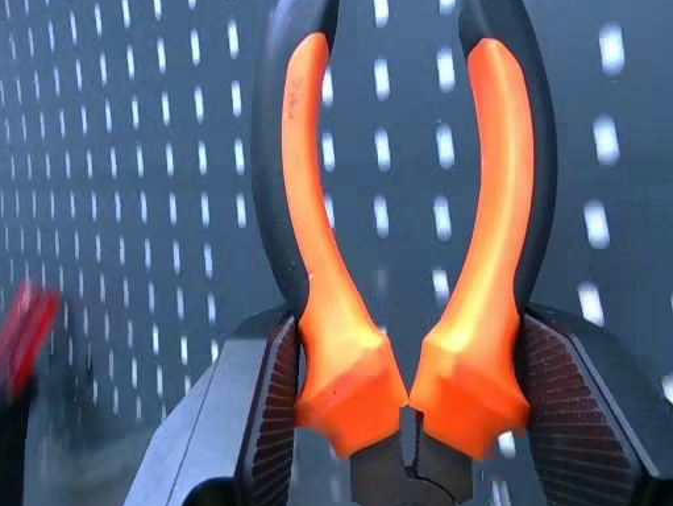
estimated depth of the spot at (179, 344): 218 millimeters
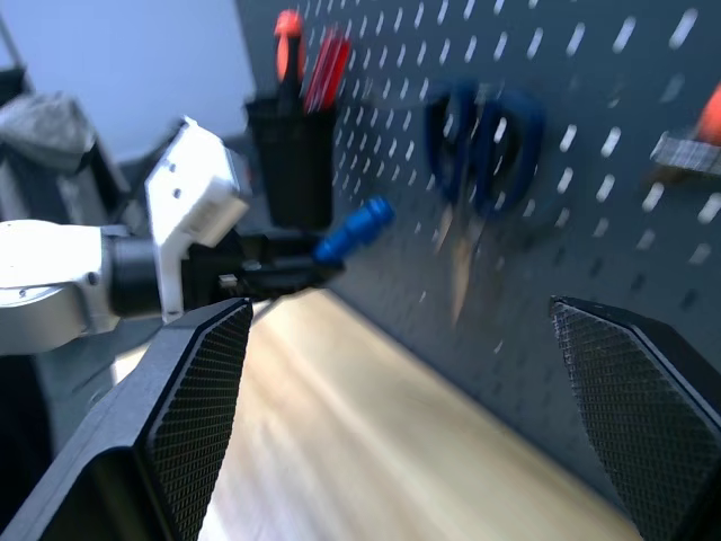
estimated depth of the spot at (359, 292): 536 millimeters
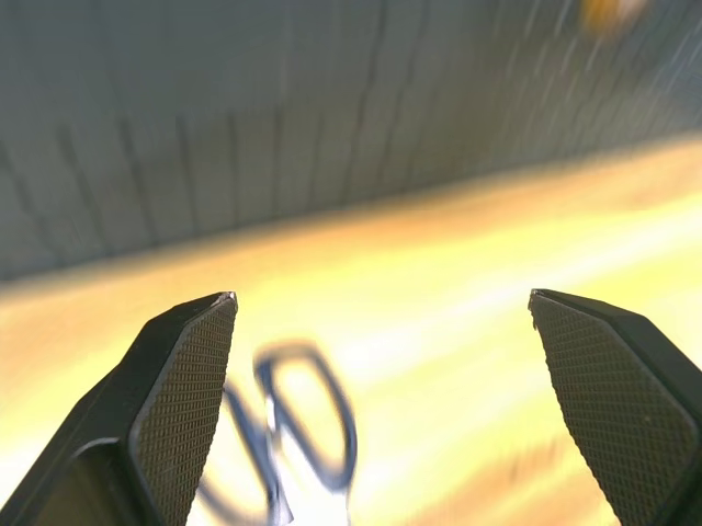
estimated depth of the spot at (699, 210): 364 millimeters
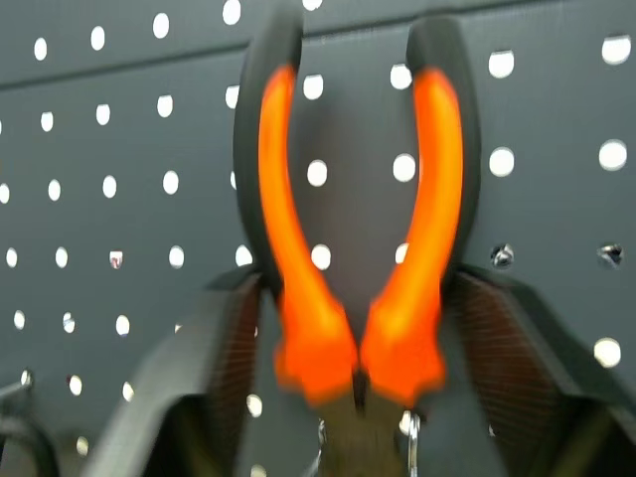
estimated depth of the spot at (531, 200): 100 millimeters
